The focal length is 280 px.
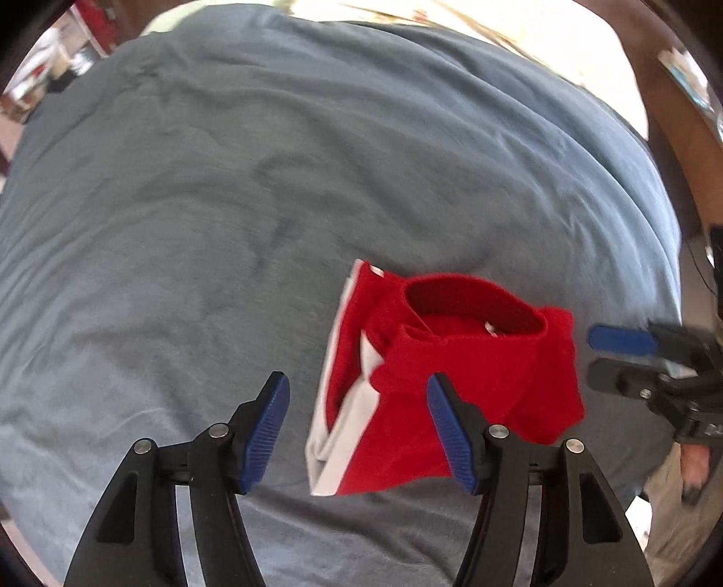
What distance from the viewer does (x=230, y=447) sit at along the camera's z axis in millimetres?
68

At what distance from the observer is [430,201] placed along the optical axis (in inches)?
8.33

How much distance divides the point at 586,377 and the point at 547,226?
0.145 metres

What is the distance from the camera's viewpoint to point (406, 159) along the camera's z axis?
0.214m

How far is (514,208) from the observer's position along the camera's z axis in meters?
0.209

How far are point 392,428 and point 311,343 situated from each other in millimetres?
83

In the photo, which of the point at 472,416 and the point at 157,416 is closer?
the point at 472,416

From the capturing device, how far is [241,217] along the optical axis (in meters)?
0.210

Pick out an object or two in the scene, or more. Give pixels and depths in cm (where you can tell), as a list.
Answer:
- light patterned cover (519, 32)
- grey-blue bedspread (225, 203): 21.2 cm
- red pants (490, 372): 14.7 cm

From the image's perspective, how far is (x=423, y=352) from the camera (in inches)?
5.38

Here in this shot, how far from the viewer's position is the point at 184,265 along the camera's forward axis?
20.3cm

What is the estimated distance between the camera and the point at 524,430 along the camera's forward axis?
17.0cm

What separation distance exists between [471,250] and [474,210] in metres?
0.037

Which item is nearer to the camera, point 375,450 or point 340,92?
point 375,450

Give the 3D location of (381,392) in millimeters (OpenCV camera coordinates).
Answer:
(13, 48, 148)

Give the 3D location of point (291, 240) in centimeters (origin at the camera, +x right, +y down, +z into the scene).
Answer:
(-5.1, -5.1, 20.7)

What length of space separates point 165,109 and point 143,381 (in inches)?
13.69

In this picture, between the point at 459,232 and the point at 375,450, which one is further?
the point at 459,232
